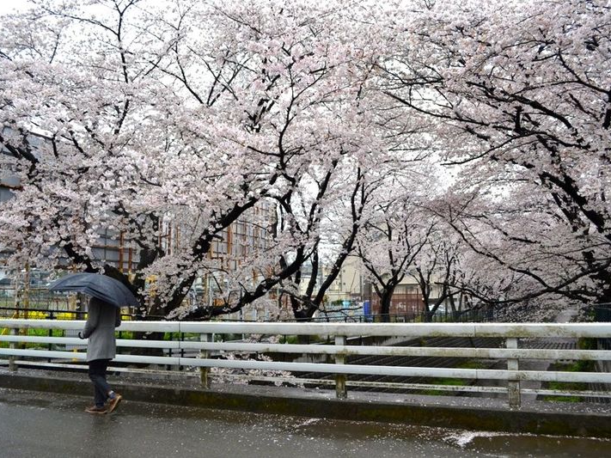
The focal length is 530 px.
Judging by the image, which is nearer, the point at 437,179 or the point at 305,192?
the point at 305,192

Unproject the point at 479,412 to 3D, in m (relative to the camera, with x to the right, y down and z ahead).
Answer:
(1.84, 1.94, 5.62)

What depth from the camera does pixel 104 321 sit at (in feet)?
22.5

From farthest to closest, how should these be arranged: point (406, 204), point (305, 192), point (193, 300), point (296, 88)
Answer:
point (193, 300) > point (406, 204) > point (305, 192) > point (296, 88)

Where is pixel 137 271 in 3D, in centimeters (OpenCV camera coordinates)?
(-438, 112, 1397)

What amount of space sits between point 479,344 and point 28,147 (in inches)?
1120

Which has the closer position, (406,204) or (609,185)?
(609,185)

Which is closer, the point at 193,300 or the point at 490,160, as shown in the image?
the point at 490,160

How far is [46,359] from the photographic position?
14.4 meters

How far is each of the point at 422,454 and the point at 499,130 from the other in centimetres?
786

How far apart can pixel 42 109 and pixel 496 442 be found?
39.3 feet

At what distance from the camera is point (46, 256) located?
14336 millimetres

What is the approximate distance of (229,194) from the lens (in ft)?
41.6

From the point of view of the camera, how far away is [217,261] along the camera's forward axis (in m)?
15.7

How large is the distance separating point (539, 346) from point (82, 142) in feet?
77.0

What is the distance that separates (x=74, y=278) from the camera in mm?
6863

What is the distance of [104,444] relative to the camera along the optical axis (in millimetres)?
5413

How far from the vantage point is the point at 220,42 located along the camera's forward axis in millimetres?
13888

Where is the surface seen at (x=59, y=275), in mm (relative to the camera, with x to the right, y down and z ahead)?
(-9385, 1773, 20444)

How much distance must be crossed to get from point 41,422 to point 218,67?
10.6 m

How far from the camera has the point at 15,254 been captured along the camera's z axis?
13511 mm

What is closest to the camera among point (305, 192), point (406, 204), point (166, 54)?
point (166, 54)

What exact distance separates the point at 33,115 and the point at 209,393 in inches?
358
